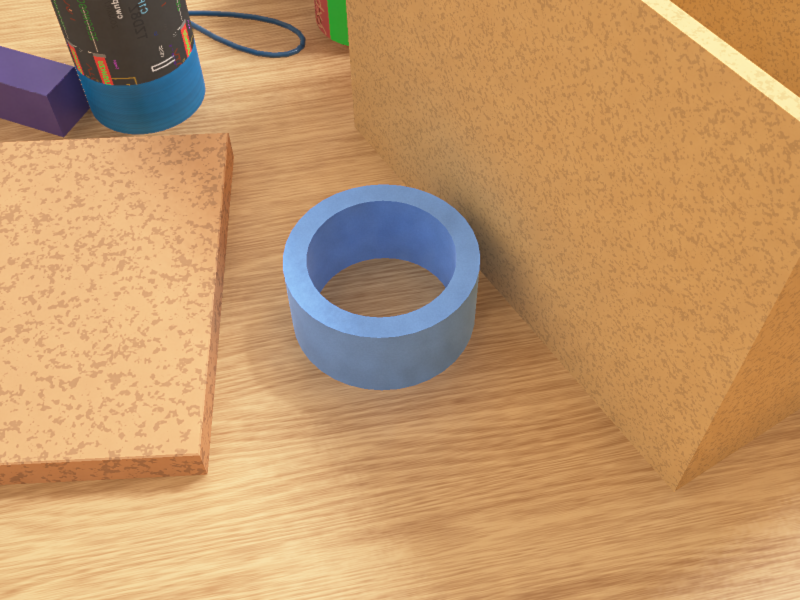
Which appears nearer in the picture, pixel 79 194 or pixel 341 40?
pixel 79 194

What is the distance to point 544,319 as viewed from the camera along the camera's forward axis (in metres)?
0.475

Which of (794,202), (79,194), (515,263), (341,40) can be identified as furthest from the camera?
(341,40)

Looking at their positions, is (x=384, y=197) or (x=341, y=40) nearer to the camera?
(x=384, y=197)

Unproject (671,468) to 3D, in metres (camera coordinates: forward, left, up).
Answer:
(0.429, -0.127, -0.079)

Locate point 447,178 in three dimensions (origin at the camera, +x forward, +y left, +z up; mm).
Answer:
(501, -26, 66)

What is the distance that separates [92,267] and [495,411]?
0.229 meters

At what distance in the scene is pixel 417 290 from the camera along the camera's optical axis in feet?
1.674

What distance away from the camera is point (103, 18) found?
51.7 cm

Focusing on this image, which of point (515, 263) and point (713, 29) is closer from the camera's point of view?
point (515, 263)

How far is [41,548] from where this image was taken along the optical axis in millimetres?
424

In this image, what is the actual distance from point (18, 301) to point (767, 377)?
368 millimetres

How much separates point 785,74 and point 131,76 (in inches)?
14.95

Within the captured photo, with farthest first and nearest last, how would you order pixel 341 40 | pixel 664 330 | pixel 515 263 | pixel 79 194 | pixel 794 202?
pixel 341 40, pixel 79 194, pixel 515 263, pixel 664 330, pixel 794 202

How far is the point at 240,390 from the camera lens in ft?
1.552

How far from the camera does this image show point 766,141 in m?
0.285

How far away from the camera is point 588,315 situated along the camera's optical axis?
1.419ft

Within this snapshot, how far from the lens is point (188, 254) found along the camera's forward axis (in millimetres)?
499

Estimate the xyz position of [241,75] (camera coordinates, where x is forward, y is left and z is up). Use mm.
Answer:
(621, 107, 152)

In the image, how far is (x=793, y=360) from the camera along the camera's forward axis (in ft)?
1.265

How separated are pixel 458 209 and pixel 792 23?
0.206 meters

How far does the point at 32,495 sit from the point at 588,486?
0.266m

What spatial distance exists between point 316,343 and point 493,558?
0.441 feet
